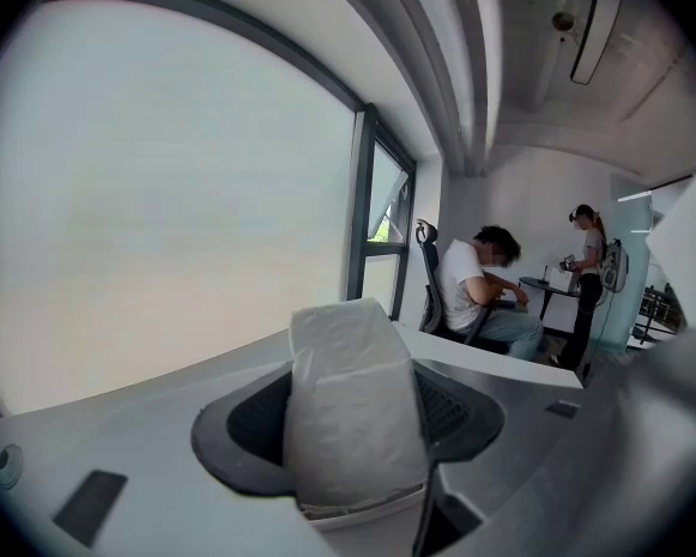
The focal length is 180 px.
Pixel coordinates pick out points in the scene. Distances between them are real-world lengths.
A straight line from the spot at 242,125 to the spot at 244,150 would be 0.092 m long.
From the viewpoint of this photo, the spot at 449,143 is 1.344 m away.
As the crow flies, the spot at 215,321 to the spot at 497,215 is 2.817 m.
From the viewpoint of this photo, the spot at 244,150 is 0.477 m away.
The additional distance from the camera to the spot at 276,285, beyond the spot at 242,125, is 0.263 m.
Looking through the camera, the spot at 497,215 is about 1.803 m away.
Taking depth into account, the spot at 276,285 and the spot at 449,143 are 1.949 m apart.
